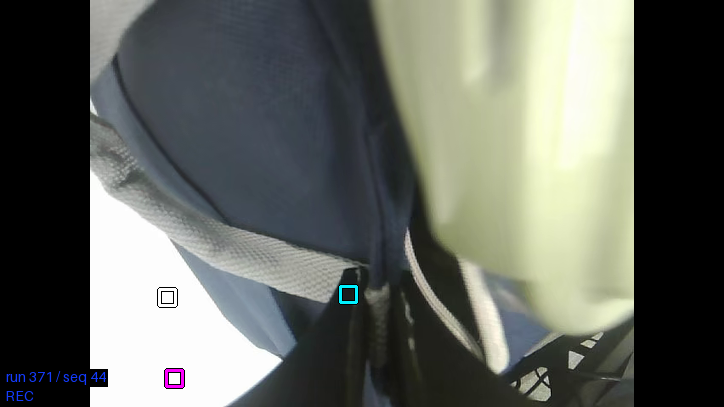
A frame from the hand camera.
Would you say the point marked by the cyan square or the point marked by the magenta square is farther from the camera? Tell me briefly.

The point marked by the magenta square, I'd say.

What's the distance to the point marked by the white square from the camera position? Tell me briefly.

Around 321 millimetres.

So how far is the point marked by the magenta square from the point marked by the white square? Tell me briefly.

Roughly 65 millimetres.

